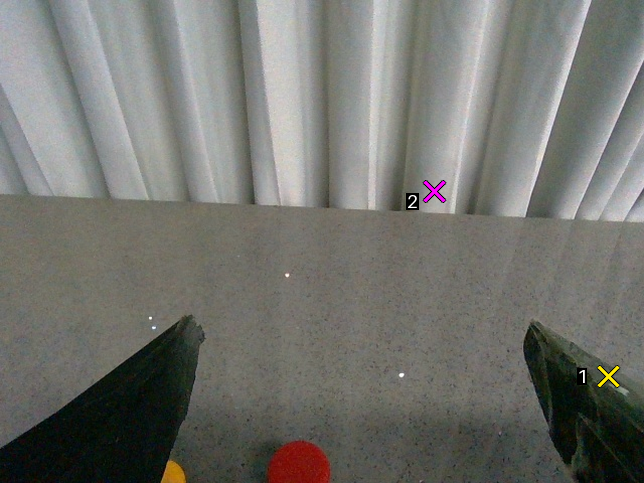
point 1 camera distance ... 3.0in.
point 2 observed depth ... 26.4in.
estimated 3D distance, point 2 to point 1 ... 24.5in.
